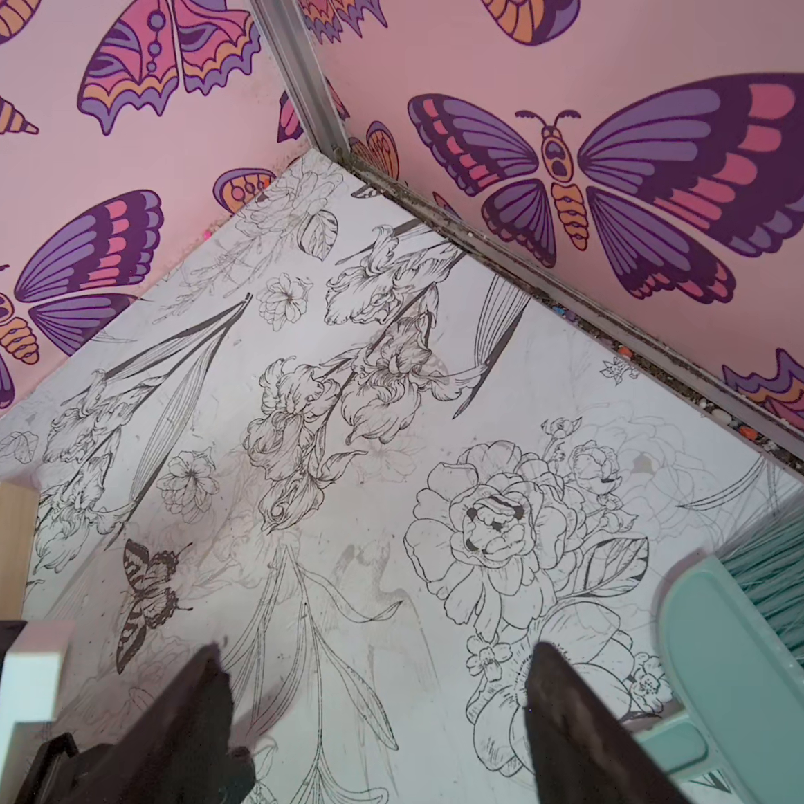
The teal hand brush located at <799, 683> appears at a camera distance of 21.0 cm.
In the left-right direction, the teal hand brush located at <799, 683> is displaced from the claw by 19.1 cm to the right.
From the hand camera's perspective, the teal hand brush located at <799, 683> is offset from the gripper centerline by 10.9 cm down.
